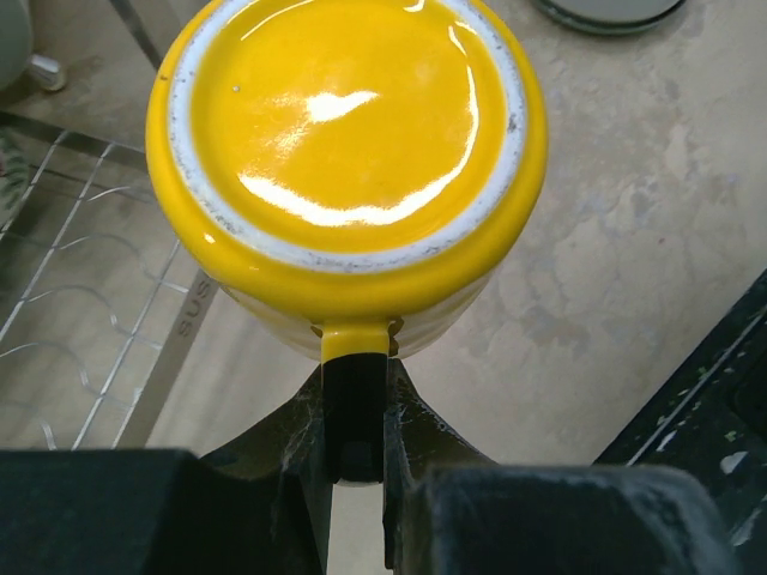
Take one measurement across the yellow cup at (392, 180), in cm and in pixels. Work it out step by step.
Physical size ~ 7.5 cm
Edges: (152, 180), (542, 180)
Size in pixels = 542 - 152 = 390 px
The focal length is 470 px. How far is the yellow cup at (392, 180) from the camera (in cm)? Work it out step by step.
Depth = focal length * physical size / size in pixels = 470 * 7.5 / 390 = 9.0 cm
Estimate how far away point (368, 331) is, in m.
0.090
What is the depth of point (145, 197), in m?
0.368
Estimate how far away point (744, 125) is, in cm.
37.2
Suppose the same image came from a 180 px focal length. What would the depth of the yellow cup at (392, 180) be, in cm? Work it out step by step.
Depth = focal length * physical size / size in pixels = 180 * 7.5 / 390 = 3.5 cm
